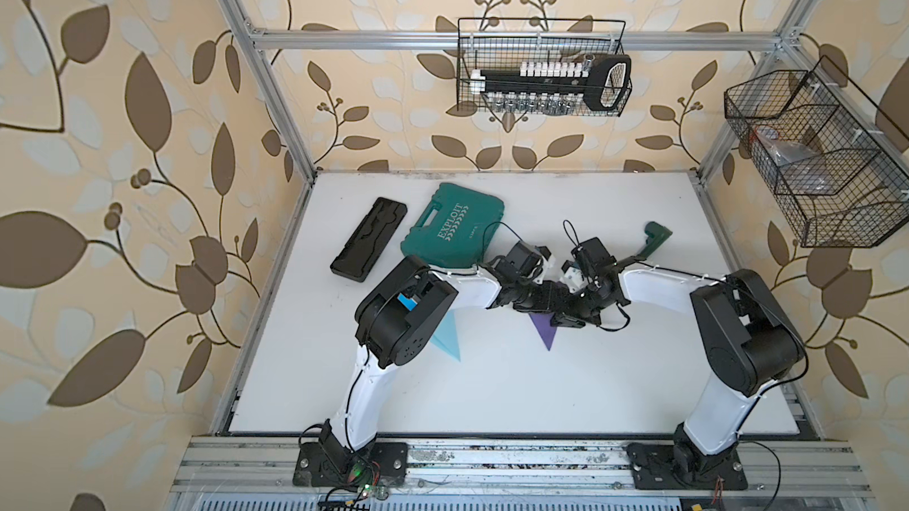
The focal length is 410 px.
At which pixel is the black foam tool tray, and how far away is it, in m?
(361, 253), 1.035 m
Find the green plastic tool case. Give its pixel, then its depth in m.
(455, 226), 1.043 m
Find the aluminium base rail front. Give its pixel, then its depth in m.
(814, 466), 0.755 m
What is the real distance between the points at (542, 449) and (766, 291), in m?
0.493
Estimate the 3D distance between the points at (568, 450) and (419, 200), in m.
0.703
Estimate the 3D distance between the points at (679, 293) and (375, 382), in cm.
43.9
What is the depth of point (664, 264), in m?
1.022
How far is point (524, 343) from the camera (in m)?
0.895
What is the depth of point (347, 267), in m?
1.003
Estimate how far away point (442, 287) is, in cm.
56.4
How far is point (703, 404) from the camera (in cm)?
60.0
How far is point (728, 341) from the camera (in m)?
0.485
